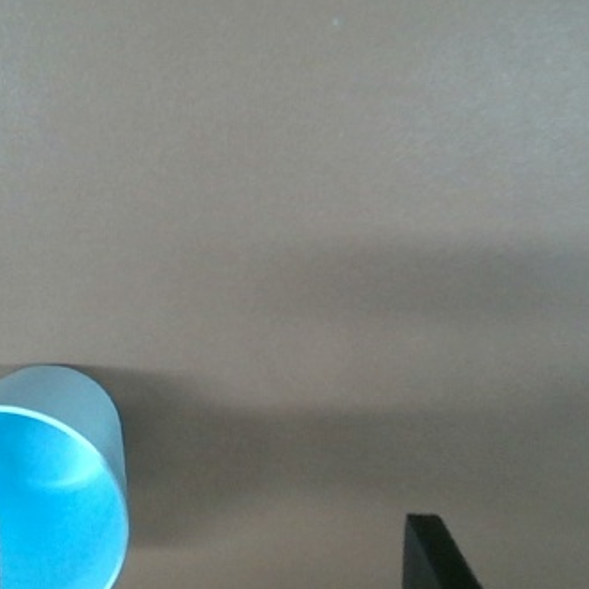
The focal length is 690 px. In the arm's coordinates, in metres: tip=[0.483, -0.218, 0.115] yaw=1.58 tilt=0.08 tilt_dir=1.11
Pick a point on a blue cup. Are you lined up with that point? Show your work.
Blue cup: pixel (31, 450)
Going straight down, the gripper lands at: (197, 402)
Error right in the image ≈ -0.067 m
Error up in the image ≈ -0.015 m
Image right, in the arm's axes = (cos(yaw), sin(yaw)) = (cos(1.58), sin(1.58)) = (-0.009, 1.000)
Image up, in the arm's axes = (-sin(yaw), cos(yaw)) = (-1.000, -0.009)
Move = error right * image right + error up * image up = -0.067 * (-0.009, 1.000) + (-0.015) * (-1.000, -0.009) = (0.016, -0.067) m
Goal = tip + move = (0.483, -0.218) + (0.016, -0.067) = (0.499, -0.285) m
Distance to move = sqrt(0.016^2 + (-0.067)^2) = 0.069 m
Lined up (within 0.02 m)? 0.069 >= 0.02, so no
